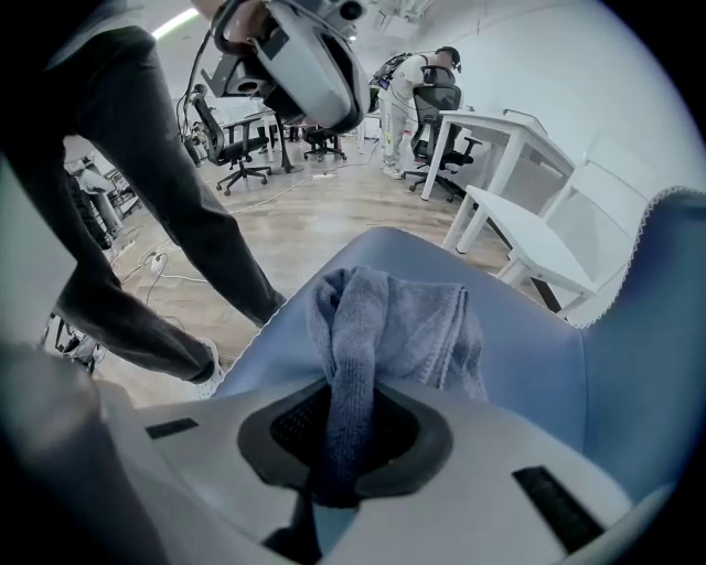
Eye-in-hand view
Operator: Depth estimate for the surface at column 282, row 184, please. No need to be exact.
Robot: Roughly 138cm.
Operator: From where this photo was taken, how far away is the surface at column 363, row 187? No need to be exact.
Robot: Roughly 141cm.
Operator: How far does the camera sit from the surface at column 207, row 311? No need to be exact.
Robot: Roughly 56cm.
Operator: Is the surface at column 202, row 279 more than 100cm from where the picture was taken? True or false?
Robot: False.
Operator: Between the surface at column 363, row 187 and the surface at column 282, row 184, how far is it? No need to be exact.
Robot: Roughly 77cm.
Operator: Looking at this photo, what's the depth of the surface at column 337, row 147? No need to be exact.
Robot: Roughly 240cm.
